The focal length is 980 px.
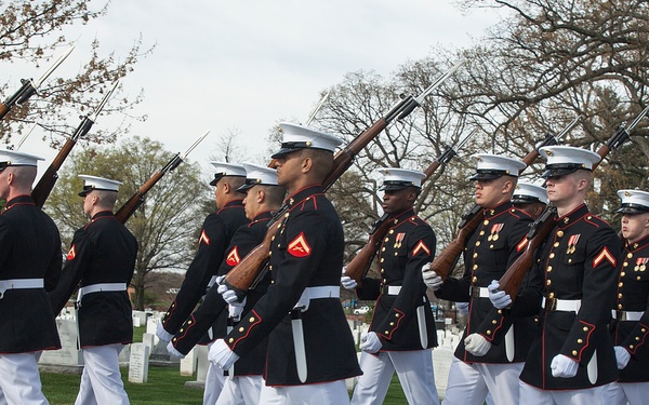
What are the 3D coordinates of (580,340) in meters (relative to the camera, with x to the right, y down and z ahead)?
(1.50, 0.81, 5.74)

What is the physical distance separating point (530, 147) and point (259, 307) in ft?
59.5

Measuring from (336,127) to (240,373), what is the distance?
2753 cm

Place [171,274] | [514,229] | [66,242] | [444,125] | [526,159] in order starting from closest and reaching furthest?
1. [514,229]
2. [526,159]
3. [444,125]
4. [66,242]
5. [171,274]

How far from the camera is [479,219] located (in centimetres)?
788

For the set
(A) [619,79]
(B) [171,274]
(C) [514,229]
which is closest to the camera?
(C) [514,229]

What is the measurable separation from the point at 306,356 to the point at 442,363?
8.95m

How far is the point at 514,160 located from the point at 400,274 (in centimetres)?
153

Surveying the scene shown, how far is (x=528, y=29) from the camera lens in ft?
68.7

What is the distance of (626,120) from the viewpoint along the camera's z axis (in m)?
20.3

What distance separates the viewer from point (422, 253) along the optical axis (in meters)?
8.38

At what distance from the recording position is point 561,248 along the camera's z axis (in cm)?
621

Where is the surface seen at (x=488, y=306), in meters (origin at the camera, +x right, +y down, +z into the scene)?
(1.24, 0.79, 7.40)

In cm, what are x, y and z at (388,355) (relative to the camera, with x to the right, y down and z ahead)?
(55, 131, 830)

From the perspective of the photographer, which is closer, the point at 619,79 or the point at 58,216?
the point at 619,79

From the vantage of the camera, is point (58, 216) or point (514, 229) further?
point (58, 216)

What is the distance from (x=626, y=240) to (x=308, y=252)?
458cm

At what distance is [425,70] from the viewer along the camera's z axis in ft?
99.6

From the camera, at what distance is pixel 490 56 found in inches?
877

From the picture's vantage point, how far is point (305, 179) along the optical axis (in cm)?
538

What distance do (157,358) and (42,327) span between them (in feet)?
34.9

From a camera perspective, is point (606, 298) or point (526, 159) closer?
point (606, 298)

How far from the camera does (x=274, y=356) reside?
5.25 m
